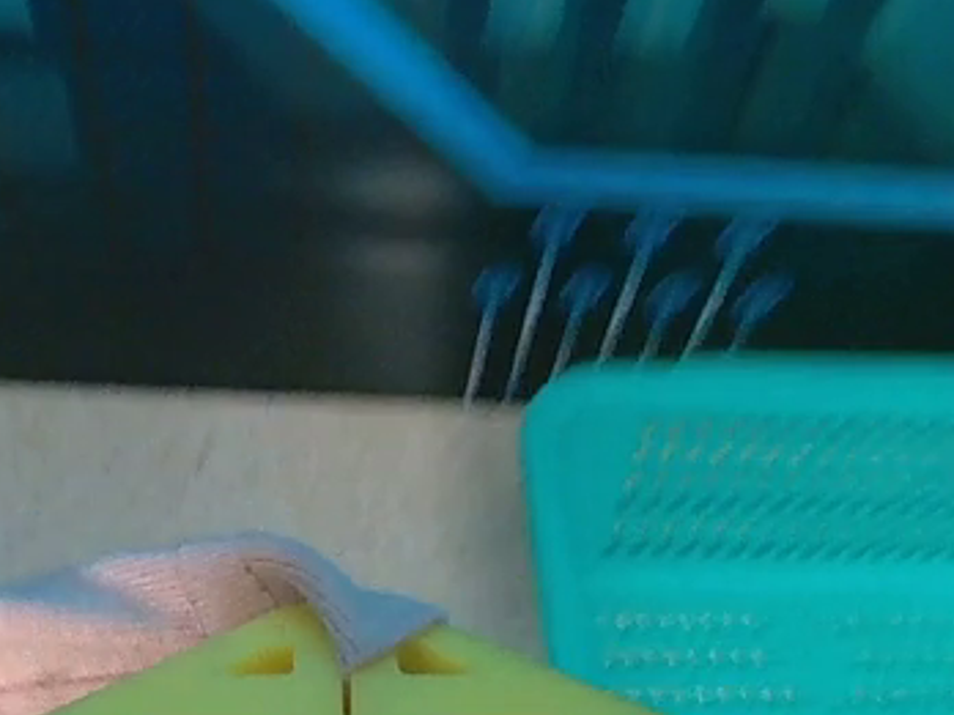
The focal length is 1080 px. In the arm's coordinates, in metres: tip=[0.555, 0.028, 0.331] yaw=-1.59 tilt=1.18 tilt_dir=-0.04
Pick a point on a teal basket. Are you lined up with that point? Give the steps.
Teal basket: pixel (903, 554)
Spot straight below the gripper: below the image
Error right in the image ≈ 0.248 m
Error up in the image ≈ 0.166 m
Image right, in the arm's axes = (cos(yaw), sin(yaw)) = (cos(-1.59), sin(-1.59)) = (-0.019, -1.000)
Image up, in the arm's axes = (-sin(yaw), cos(yaw)) = (1.000, -0.019)
Move = error right × image right + error up × image up = 0.248 × (-0.019, -1.000) + 0.166 × (1.000, -0.019) = (0.161, -0.251) m
New position = tip + move = (0.555, 0.028) + (0.161, -0.251) = (0.716, -0.223) m
Distance to move = √(0.161² + (-0.251)²) = 0.298 m
Lined up (within 0.02 m)? 0.298 ≥ 0.02, so no
